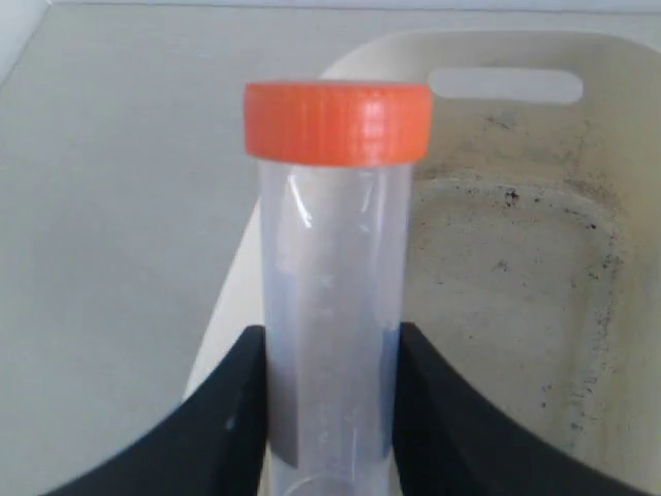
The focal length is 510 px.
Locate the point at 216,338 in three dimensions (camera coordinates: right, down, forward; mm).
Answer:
(-48, 48, 218)

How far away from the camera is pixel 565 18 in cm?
37.4

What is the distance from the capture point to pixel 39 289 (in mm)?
475

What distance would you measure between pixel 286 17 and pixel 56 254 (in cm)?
31.1

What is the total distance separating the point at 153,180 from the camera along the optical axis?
1.540ft

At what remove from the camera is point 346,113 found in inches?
3.46

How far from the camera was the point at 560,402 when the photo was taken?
0.275 metres

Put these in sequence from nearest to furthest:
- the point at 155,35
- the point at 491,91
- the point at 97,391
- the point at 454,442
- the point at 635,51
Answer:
1. the point at 454,442
2. the point at 635,51
3. the point at 491,91
4. the point at 97,391
5. the point at 155,35

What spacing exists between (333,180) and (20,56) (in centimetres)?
68.4

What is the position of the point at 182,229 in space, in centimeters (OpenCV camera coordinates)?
(-12.5, 0.3, 43.5)

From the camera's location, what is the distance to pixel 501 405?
0.935 feet

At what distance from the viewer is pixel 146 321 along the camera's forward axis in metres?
0.416

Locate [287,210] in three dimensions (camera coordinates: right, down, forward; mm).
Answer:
(-8, -3, 100)

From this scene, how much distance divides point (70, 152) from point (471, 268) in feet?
1.389

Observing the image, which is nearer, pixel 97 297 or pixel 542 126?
pixel 542 126

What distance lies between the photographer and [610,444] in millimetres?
258

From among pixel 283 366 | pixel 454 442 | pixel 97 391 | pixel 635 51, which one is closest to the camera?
pixel 454 442

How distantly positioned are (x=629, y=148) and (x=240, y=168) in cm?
29.1

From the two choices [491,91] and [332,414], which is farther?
[491,91]

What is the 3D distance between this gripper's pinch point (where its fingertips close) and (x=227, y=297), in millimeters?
109

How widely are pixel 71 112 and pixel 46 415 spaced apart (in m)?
0.309

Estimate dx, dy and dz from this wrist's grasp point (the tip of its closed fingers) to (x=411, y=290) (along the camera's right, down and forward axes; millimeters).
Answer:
(53, 10, 206)

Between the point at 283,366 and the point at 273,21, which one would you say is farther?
the point at 273,21

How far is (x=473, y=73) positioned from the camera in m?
0.260

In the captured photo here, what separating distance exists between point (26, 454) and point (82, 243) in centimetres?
18.0

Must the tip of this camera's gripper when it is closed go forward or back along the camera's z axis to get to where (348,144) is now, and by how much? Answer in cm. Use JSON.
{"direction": "back", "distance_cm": 3.1}

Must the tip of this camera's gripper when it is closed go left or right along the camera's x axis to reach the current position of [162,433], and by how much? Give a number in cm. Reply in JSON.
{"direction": "left", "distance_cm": 2.4}
